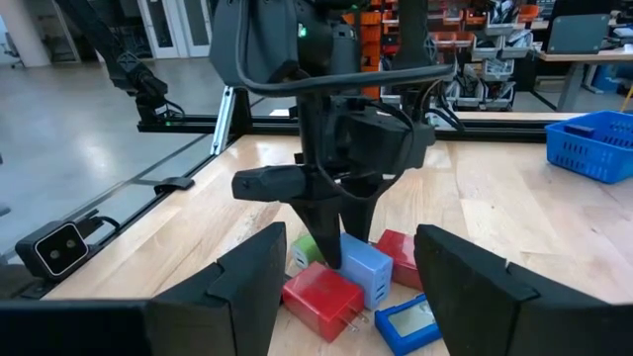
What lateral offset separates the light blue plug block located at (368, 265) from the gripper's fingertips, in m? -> It comes to 0.032m right.
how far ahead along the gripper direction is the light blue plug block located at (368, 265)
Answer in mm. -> 131mm along the approach axis.
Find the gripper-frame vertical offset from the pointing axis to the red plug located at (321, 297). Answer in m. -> Shift 0.128m down.
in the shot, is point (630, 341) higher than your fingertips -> No.
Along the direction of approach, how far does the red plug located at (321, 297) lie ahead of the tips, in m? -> 0.118m in the pointing direction.
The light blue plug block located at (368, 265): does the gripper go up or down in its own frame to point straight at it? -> Move the gripper down.
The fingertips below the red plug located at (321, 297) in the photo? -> No.
